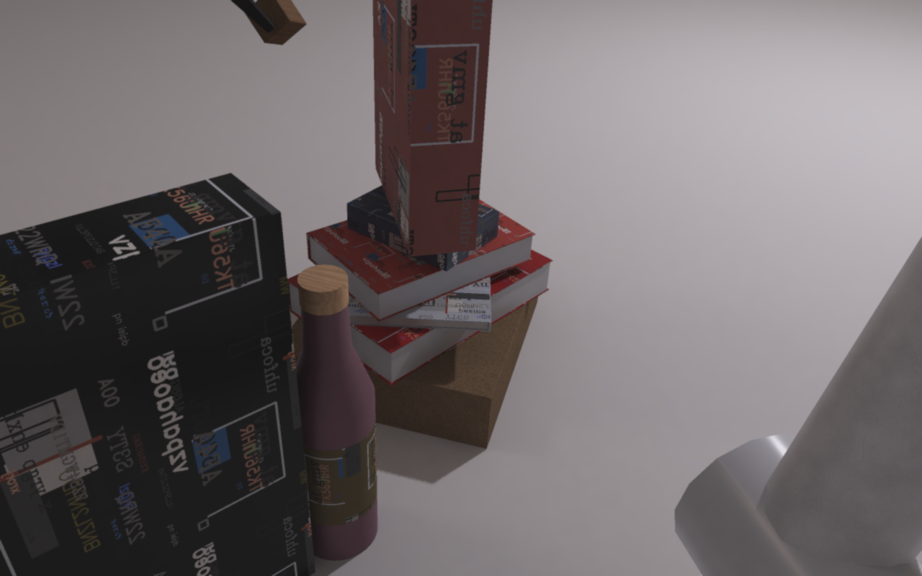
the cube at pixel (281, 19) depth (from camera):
67.0 cm
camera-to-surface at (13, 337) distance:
33.2 cm
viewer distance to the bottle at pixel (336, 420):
49.3 cm
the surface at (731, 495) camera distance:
42.9 cm
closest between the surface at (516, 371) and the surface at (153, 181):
the surface at (516, 371)
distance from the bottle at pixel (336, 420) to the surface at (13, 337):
20.6 cm
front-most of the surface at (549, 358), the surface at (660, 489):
the surface at (660, 489)
